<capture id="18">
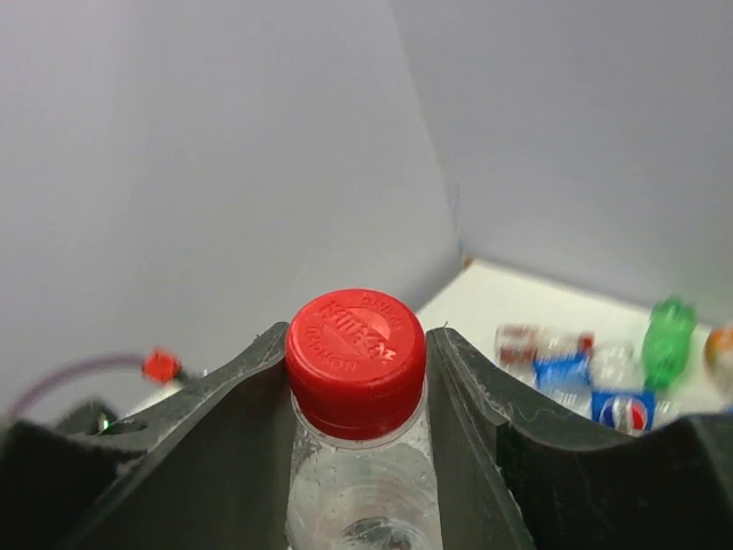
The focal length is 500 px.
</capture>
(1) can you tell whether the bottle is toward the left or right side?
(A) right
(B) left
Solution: (A) right
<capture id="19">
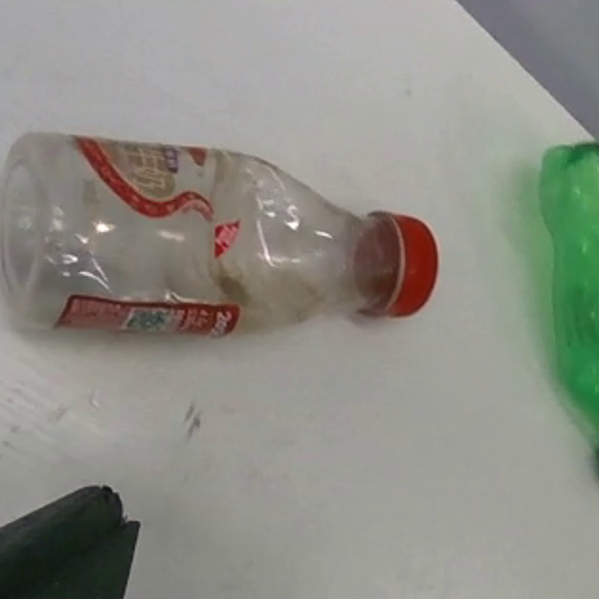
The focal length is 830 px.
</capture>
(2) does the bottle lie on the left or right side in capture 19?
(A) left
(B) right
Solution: (A) left
